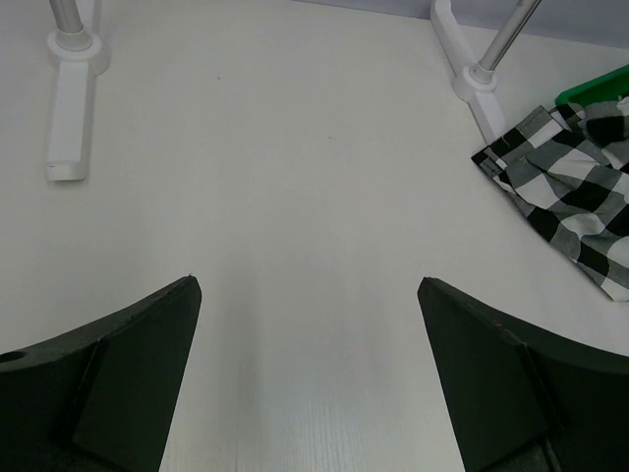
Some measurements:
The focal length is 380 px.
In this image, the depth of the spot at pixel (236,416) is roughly 315 millimeters.
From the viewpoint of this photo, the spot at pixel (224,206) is 401 millimeters away.
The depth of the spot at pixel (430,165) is 488 millimeters.
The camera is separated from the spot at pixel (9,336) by 308 millimeters.
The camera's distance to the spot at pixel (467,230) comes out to 452 millimeters.
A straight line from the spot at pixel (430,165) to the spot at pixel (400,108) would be 99 millimeters long.
